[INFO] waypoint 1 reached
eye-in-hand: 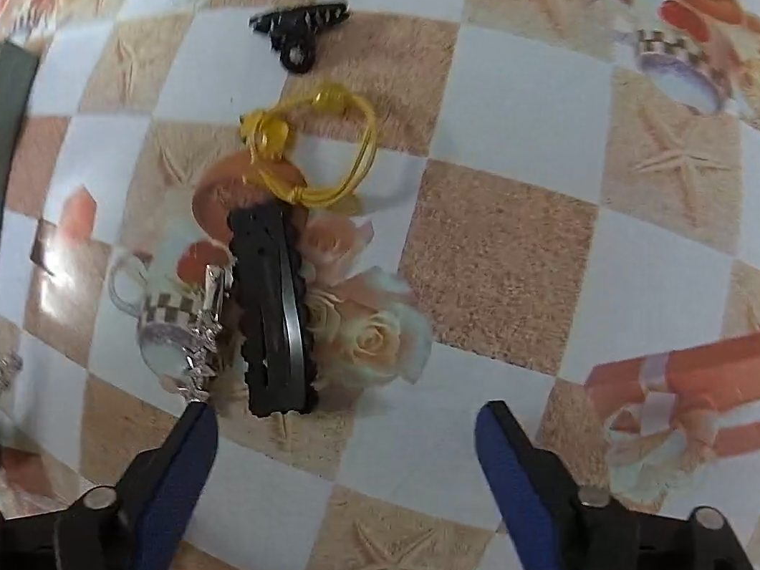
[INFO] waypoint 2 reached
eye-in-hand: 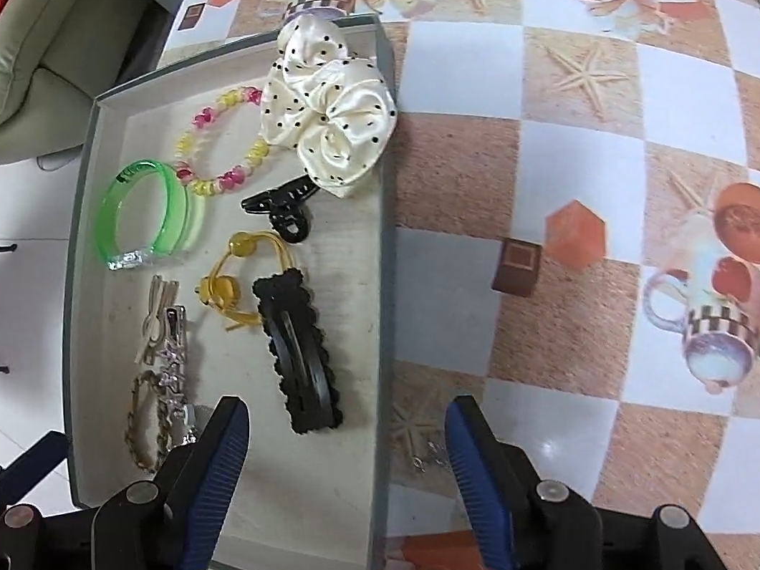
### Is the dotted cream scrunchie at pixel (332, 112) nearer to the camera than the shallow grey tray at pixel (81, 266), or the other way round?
Checking the shallow grey tray at pixel (81, 266) against the dotted cream scrunchie at pixel (332, 112), the one with less depth is the dotted cream scrunchie.

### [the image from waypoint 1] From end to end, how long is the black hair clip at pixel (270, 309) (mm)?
Taking its longest dimension, the black hair clip at pixel (270, 309) measures about 80 millimetres.

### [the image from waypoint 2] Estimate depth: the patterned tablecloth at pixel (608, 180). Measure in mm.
Seen from the camera, the patterned tablecloth at pixel (608, 180) lies at a depth of 180 millimetres.

